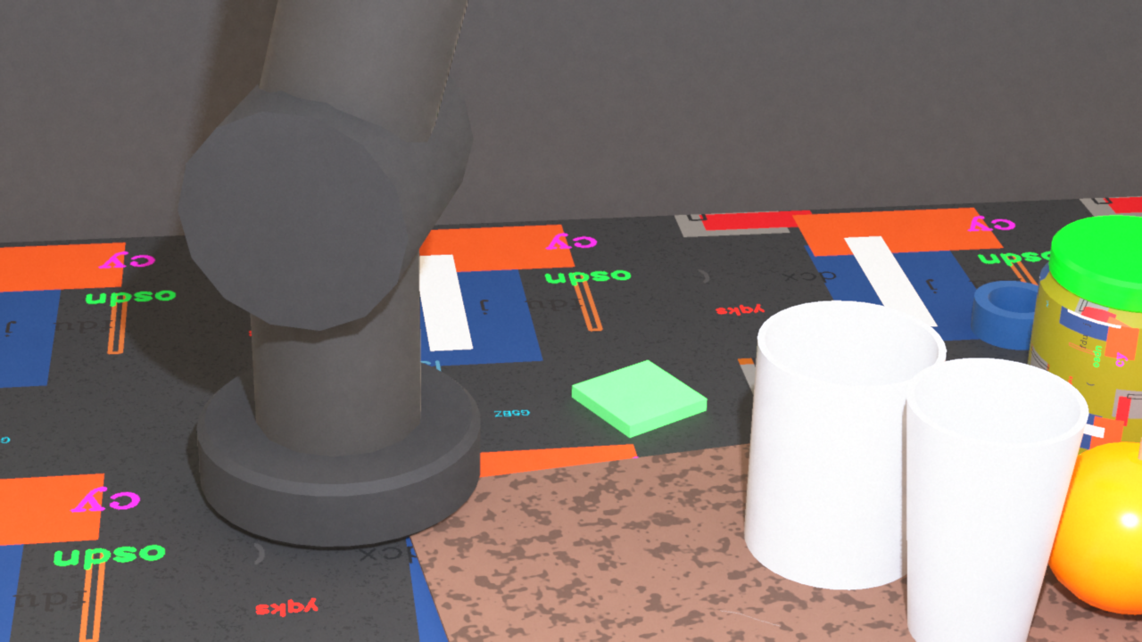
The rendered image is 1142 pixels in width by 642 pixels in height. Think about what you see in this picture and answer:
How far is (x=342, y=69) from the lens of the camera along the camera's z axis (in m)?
0.897

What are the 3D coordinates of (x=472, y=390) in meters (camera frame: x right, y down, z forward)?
(-0.052, 0.037, 1.121)

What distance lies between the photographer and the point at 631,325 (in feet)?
3.906

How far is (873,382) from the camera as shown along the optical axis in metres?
1.001

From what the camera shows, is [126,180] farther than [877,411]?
Yes

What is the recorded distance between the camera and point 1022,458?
2.812 feet

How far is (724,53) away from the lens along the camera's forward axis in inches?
56.03

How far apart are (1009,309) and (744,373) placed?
170 millimetres

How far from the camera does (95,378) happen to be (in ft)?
3.686

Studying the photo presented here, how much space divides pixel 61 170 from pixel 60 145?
0.018 metres

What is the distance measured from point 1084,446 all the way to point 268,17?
61.7 cm

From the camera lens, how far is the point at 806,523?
953mm

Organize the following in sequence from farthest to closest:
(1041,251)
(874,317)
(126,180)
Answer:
(126,180)
(1041,251)
(874,317)

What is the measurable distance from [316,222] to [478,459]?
0.554 feet

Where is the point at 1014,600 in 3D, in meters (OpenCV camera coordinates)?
(0.187, 0.118, 0.901)

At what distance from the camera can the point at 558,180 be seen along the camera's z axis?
1.449m

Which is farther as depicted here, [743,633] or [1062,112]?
[1062,112]
